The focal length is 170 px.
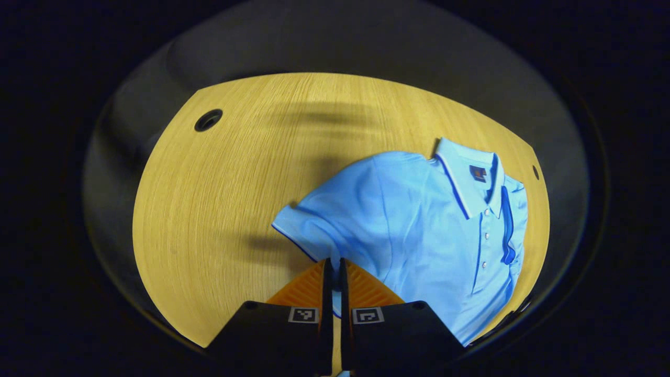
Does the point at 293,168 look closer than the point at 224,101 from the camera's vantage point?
Yes

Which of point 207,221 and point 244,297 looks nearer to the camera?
point 244,297

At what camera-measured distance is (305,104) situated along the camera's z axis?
0.21 metres

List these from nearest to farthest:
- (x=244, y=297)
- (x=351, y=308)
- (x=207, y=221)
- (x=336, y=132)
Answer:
(x=351, y=308) < (x=244, y=297) < (x=207, y=221) < (x=336, y=132)

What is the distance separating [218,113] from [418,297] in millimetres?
405

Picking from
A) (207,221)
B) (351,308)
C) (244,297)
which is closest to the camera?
(351,308)

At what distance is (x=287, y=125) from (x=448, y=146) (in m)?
0.22

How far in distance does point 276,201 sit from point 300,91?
20.1 cm

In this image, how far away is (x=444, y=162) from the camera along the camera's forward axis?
178 mm

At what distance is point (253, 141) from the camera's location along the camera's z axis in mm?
182

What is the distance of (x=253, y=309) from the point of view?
0.06m

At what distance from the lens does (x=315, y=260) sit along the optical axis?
13.5cm

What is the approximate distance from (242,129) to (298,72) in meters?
0.18

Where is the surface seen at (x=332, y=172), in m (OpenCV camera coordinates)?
(-0.003, -0.025, 0.175)

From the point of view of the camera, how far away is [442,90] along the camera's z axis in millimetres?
226

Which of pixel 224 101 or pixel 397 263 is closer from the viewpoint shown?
pixel 397 263

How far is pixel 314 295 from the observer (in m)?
0.08

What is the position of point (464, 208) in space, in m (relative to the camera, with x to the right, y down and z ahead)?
(0.163, 0.022, 0.165)

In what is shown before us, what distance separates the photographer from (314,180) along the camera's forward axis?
0.17 metres

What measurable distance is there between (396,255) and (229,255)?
16.8 cm

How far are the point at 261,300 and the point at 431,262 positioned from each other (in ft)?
0.60

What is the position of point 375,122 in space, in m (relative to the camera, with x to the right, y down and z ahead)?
(0.054, -0.107, 0.201)

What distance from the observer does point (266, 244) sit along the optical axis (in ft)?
0.48
